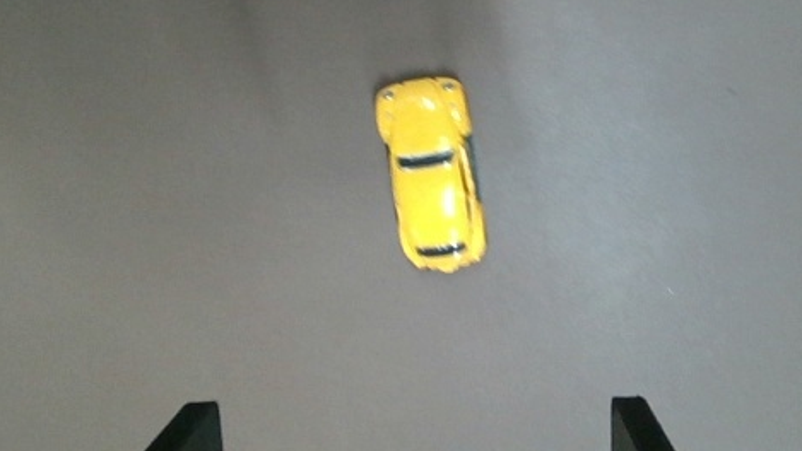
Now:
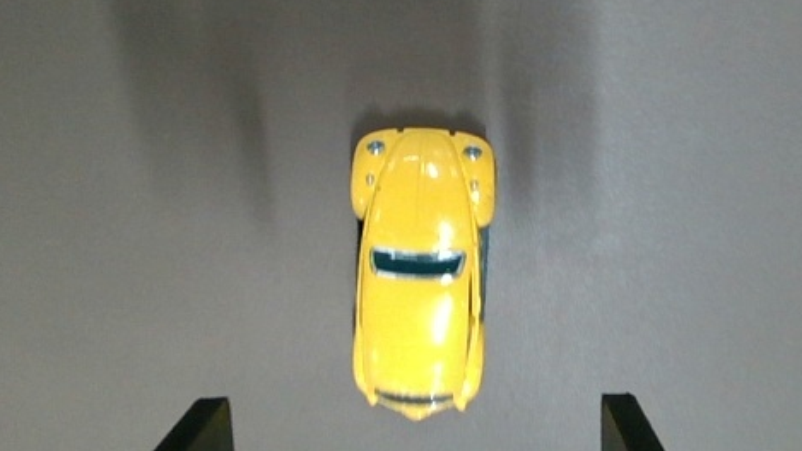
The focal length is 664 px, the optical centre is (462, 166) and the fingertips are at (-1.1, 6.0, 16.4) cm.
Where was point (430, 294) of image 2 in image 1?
[437, 176]
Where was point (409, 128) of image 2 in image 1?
[406, 81]
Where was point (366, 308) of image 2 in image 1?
[400, 193]
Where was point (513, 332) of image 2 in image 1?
[503, 206]
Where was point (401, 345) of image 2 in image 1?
[426, 213]
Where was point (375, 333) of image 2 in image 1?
[409, 208]
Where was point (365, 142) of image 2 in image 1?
[381, 94]
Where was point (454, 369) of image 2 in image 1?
[462, 225]
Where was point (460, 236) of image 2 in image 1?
[449, 139]
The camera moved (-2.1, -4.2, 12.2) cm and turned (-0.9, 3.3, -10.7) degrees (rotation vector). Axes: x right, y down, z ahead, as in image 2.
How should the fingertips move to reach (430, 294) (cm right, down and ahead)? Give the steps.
Match in image 1: (437, 176)
Lens distortion: small
With the camera's turn undone = (437, 176) rotated by (0.9, -3.3, 10.7) degrees = (398, 157)
Disparity in y = 157 - 294 = -137 px
Pixels from centre = 157 - 166 = -9 px
Depth = (focal length * move down - pixels from centre * move ahead) / disparity = (664 * (-4.2) - (-9) * 12.2) / (-137) = (-2788.8 - (-109.8)) / (-137) = -2679 / (-137) = 19.6 cm
Right of the camera = (x - centre x) * depth / focal length = (430 - 462) * 19.6 / 664 = -0.9 cm
Down from the camera = (y - centre y) * depth / focal length = (294 - 166) * 19.6 / 664 = 3.8 cm
From the fingertips = (right, down, depth) - fingertips = (-0.9, 3.8, 19.6) - (-1.1, 6.0, 16.4) = (0.2, -2.2, 3.2) cm
Between the fingers? no
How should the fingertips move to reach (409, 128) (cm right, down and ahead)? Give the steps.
Match in image 1: (406, 81)
Lens distortion: small
With the camera's turn undone = (406, 81) rotated by (0.9, -3.3, 10.7) degrees = (385, 57)
Disparity in y = 57 - 128 = -71 px
Pixels from centre = 57 - 166 = -109 px
Depth = (focal length * move down - pixels from centre * move ahead) / disparity = (664 * (-4.2) - (-109) * 12.2) / (-71) = (-2788.8 - (-1329.8)) / (-71) = -1459 / (-71) = 20.5 cm
Right of the camera = (x - centre x) * depth / focal length = (409 - 462) * 20.5 / 664 = -1.6 cm
Down from the camera = (y - centre y) * depth / focal length = (128 - 166) * 20.5 / 664 = -1.2 cm
From the fingertips = (right, down, depth) - fingertips = (-1.6, -1.2, 20.5) - (-1.1, 6.0, 16.4) = (-0.5, -7.2, 4.1) cm
Between the fingers? no
